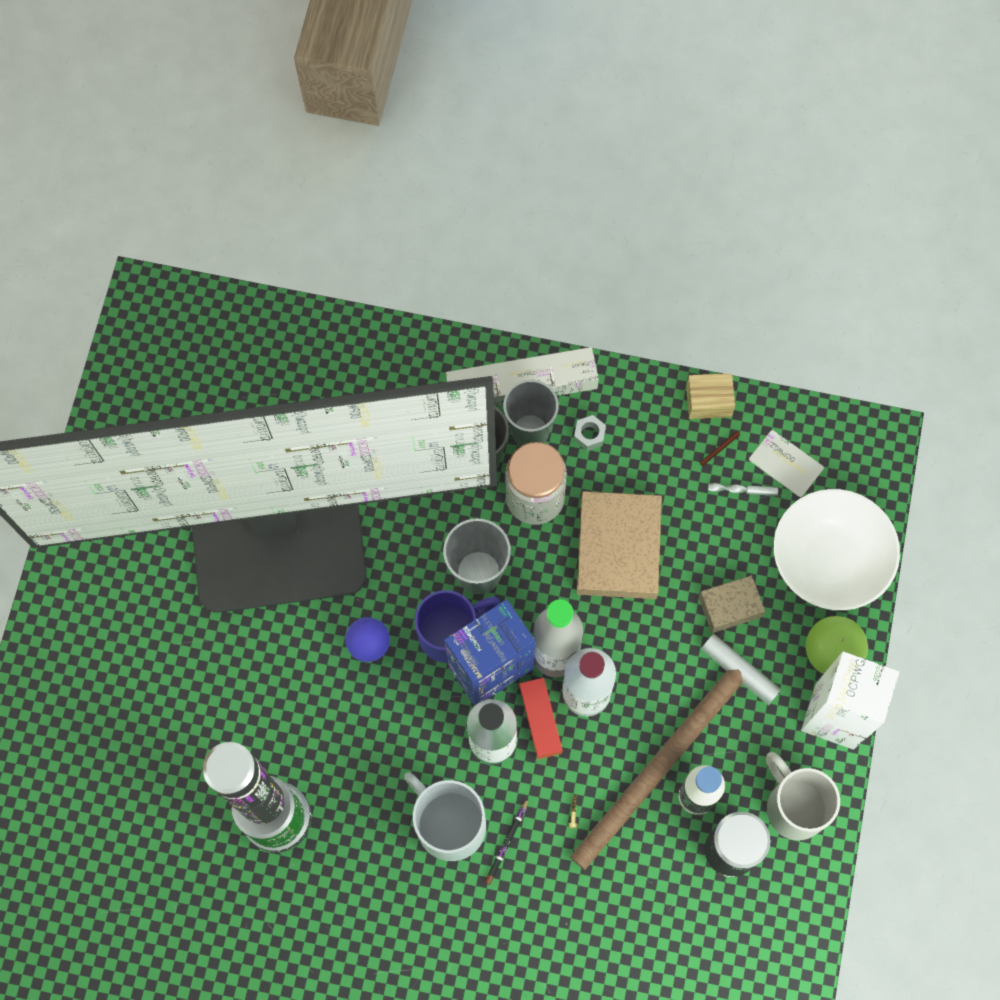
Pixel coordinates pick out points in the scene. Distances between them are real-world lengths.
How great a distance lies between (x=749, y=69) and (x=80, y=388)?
167.1cm

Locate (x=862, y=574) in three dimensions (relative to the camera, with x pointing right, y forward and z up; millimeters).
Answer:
(471, 2293, -97)

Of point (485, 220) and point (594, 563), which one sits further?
point (485, 220)

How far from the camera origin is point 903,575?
316.7cm

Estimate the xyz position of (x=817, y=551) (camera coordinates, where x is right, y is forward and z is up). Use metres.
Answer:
(0.415, 2.305, -0.067)

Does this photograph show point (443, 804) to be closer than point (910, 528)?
Yes

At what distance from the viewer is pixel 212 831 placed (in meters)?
2.21

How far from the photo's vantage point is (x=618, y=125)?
3.44 meters

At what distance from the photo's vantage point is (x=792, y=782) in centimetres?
221.6

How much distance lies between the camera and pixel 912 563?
317.4cm

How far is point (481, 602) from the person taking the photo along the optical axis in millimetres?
2222

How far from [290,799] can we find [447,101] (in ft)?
5.89

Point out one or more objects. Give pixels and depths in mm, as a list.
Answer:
- box (619, 545): 2281 mm

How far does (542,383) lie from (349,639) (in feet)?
1.35

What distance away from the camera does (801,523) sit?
230.3cm

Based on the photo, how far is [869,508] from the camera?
7.499 ft

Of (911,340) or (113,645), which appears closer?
(113,645)

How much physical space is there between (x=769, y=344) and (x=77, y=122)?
141.3cm
